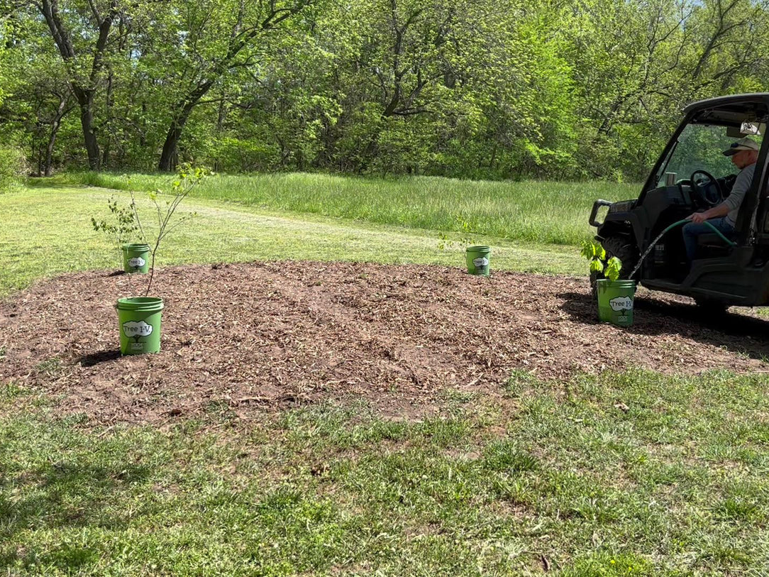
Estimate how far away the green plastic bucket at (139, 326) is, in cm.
422.7
